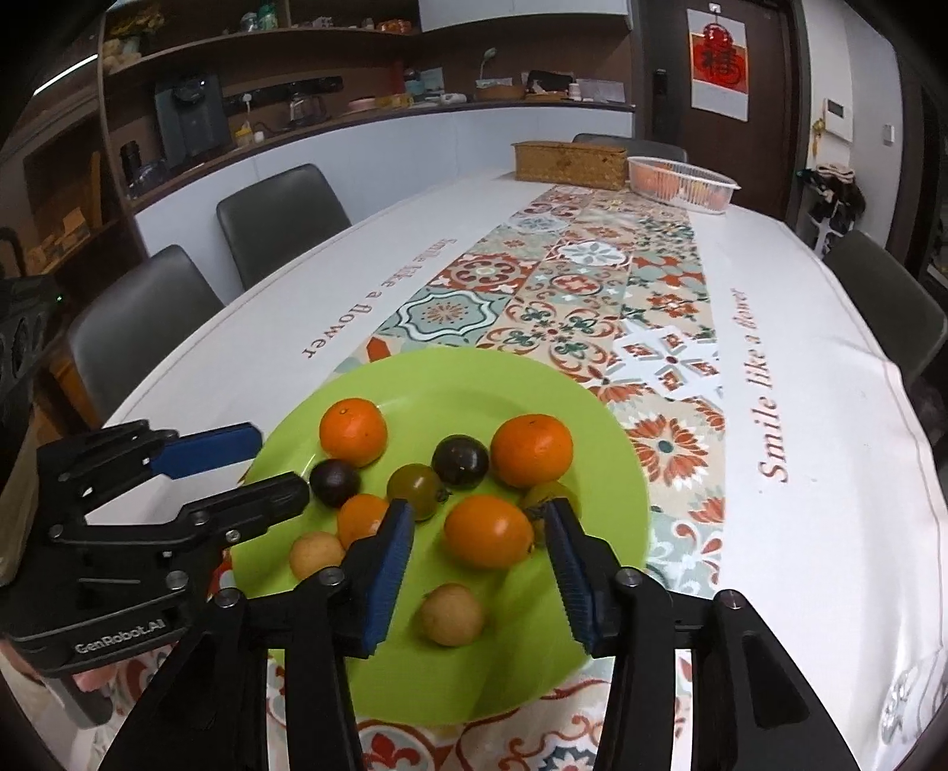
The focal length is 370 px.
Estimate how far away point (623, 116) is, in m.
1.140
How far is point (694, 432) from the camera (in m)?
0.204
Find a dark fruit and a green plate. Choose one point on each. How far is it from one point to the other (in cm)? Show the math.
Dark fruit: at (459, 459), depth: about 17.6 cm
Green plate: at (429, 394), depth: about 23.1 cm
Gap in the image plane: about 4.0 cm
Depth gap = 23.1 - 17.6 = 5.5 cm
Straight-line distance = sqrt(gap in the image plane^2 + depth gap^2) = sqrt(4.0^2 + 5.5^2) = 6.8 cm
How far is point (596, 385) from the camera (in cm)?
24.0
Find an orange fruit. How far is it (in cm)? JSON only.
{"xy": [354, 435], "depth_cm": 18.5}
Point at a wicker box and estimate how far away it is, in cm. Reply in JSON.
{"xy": [584, 164], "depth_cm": 64.7}
